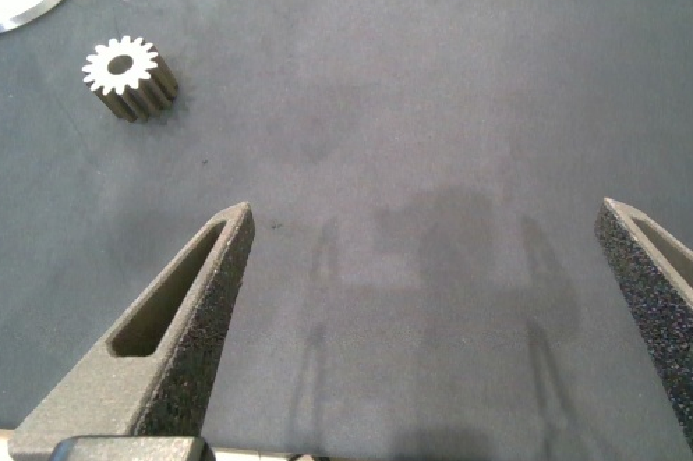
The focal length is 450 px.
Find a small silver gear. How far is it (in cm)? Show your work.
Pixel: (128, 80)
Opposite edges: (105, 104), (156, 52)
Size in pixels = √((156 − 105)² + (104 − 52)²) = 73 px
Actual size ≈ 4.0 cm
Depth = focal length × actual size / size in pixels = 450 × 4.0 / 73 = 24.7 cm
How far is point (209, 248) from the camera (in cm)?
10.5
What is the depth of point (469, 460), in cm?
18.8
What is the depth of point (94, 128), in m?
0.265
